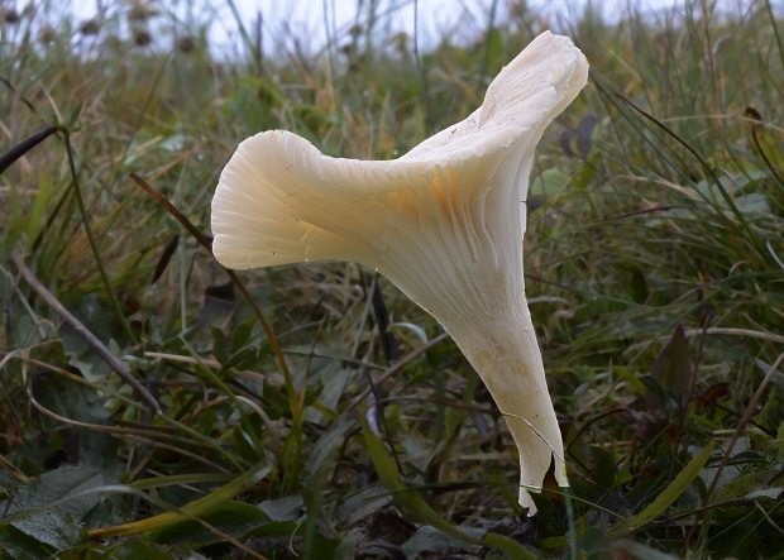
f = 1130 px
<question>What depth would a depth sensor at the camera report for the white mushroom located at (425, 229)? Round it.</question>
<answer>15cm</answer>
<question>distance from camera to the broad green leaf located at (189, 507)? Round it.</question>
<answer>16cm</answer>
